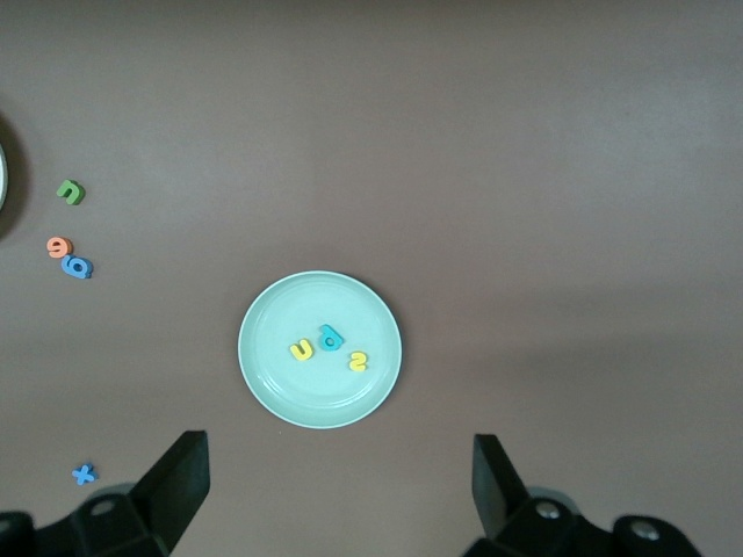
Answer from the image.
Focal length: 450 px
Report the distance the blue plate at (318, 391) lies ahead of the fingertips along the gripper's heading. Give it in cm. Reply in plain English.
The remaining forward travel before the fingers are even with the blue plate at (318, 391) is 39.8 cm.
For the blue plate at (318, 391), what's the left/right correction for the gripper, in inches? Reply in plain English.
Lining my fingers up with the blue plate at (318, 391) takes a sideways move of 2.2 in to the left.
